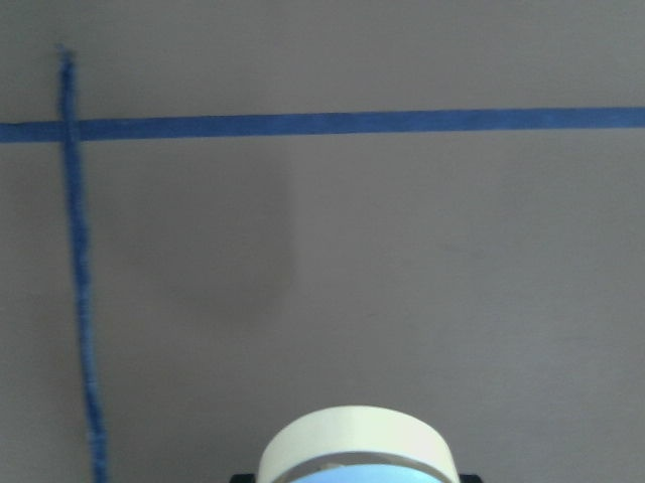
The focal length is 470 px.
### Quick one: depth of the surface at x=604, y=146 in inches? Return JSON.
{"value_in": 9.2}

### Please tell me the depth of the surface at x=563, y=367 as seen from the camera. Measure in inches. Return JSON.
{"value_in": 10.0}

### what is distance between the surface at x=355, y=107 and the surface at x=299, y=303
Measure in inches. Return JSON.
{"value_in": 4.1}

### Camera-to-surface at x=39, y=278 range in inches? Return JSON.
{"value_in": 9.6}

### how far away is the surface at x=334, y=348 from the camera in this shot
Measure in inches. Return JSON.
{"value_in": 9.9}

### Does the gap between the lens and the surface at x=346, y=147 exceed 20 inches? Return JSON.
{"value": false}

